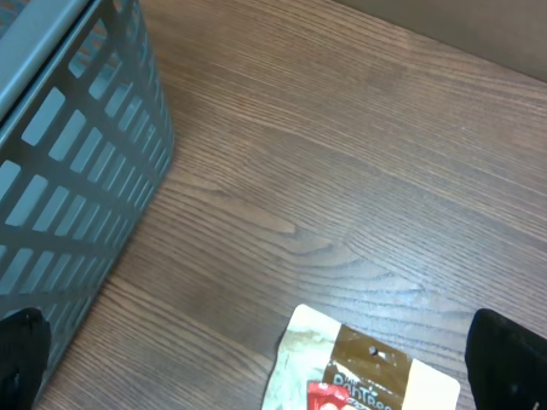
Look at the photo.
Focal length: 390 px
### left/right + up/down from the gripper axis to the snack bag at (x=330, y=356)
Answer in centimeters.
Right: 6.9 cm, down: 21.2 cm

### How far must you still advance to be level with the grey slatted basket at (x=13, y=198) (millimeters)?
Roughly 85 mm

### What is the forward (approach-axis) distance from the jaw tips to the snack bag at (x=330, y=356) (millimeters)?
Roughly 179 mm

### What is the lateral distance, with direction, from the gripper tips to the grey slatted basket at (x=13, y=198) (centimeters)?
Left: 10.6 cm

